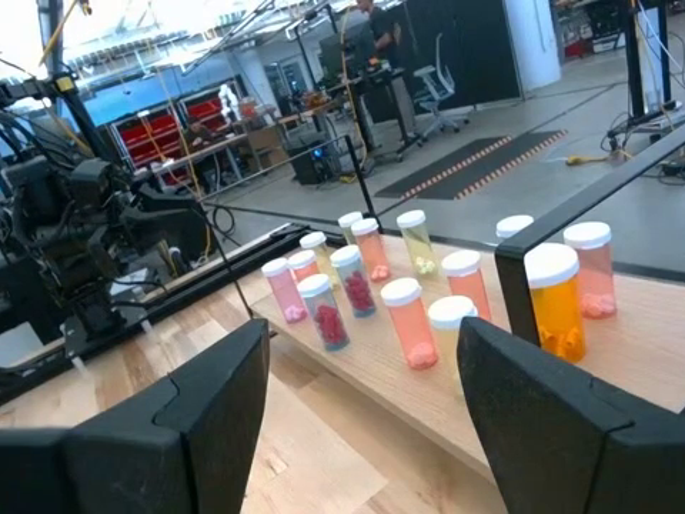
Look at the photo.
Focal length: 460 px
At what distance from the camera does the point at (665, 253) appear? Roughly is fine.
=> 5 feet
